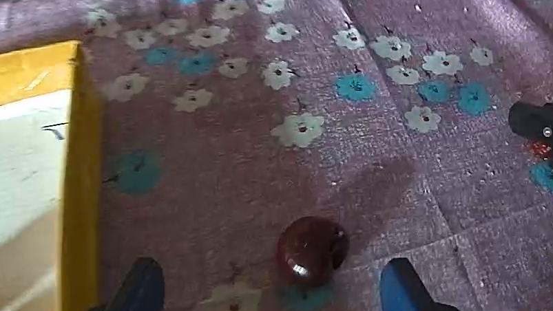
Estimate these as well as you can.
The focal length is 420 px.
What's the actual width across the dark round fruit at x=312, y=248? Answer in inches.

around 1.1 inches

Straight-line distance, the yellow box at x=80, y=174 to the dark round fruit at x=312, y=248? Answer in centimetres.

around 10.4 centimetres

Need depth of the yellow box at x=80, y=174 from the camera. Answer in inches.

around 6.8 inches

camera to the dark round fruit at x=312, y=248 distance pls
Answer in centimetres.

around 16.2 centimetres

